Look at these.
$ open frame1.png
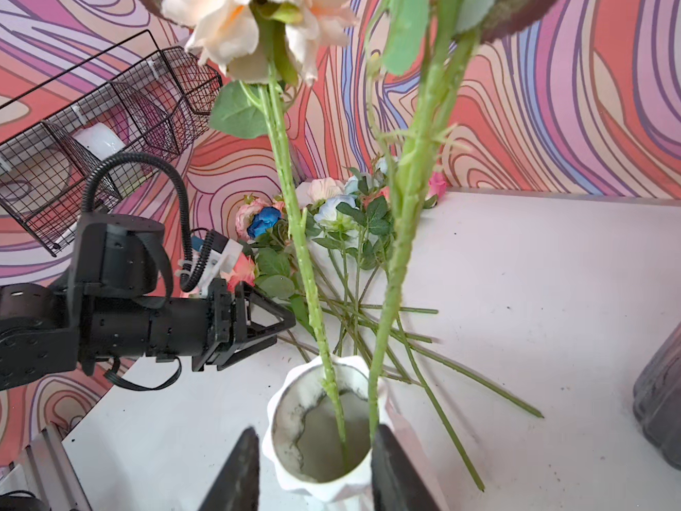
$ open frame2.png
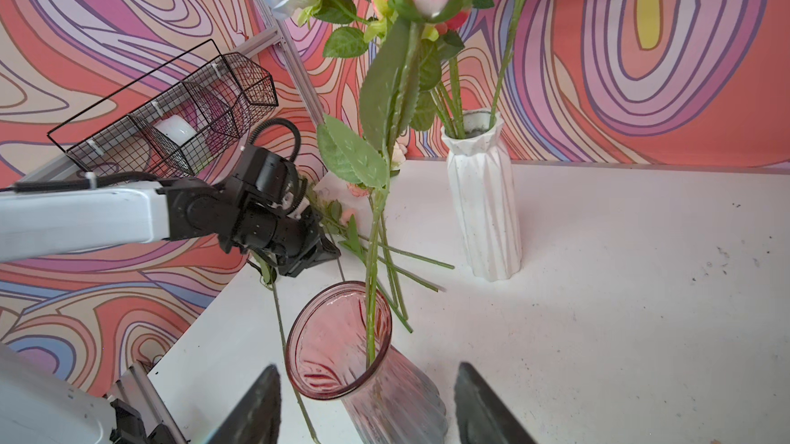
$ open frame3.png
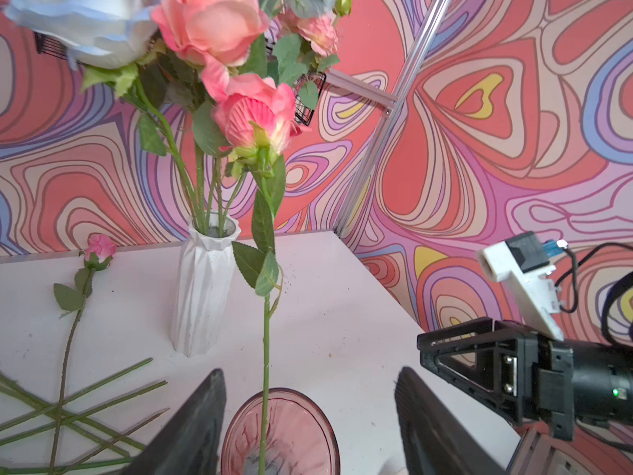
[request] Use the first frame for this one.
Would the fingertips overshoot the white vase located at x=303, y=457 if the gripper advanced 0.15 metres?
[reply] Yes
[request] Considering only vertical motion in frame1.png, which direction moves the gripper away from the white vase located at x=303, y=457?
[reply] Up
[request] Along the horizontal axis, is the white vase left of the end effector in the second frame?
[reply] No
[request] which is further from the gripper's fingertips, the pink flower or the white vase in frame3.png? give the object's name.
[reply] The white vase
